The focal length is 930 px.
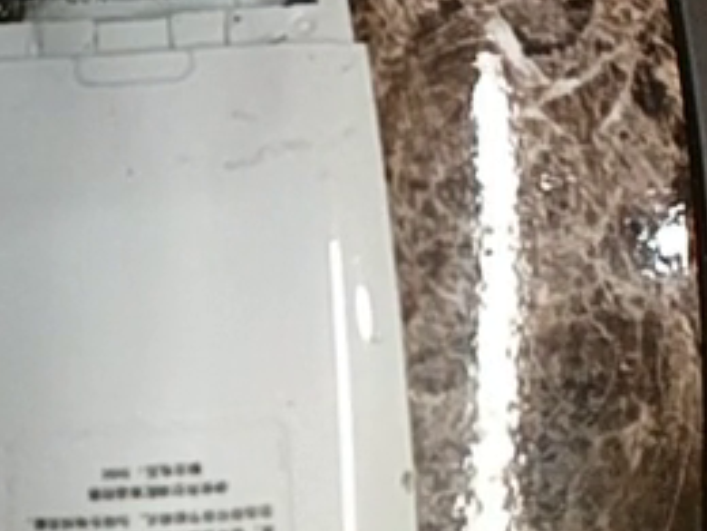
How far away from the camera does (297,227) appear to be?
9.7 centimetres

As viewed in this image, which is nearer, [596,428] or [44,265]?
[44,265]

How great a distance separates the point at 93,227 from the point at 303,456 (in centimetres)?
3.2

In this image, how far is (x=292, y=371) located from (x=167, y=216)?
21 millimetres

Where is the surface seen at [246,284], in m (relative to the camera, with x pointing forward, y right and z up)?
(0.095, -0.011, -0.002)

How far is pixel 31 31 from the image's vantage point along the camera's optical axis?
9.9 centimetres

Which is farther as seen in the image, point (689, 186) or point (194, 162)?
point (689, 186)

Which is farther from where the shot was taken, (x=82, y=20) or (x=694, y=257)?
(x=694, y=257)

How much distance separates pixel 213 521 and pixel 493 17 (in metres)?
0.077

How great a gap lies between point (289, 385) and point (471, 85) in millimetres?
52

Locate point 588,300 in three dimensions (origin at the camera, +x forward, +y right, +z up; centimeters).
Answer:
(11.9, 3.1, -0.5)

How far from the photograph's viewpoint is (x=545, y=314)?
0.118m

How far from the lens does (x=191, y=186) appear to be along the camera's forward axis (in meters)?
0.096

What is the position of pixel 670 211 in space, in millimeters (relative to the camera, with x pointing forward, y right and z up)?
(124, 44, 6)

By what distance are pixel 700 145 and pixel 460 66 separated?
0.120 feet

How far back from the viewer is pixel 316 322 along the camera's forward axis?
0.095m

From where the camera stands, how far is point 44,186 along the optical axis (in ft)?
0.308

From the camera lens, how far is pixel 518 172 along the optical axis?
0.399ft

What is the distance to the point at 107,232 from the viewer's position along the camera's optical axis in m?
0.094

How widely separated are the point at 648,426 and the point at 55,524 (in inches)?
2.89

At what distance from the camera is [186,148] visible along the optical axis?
97 mm
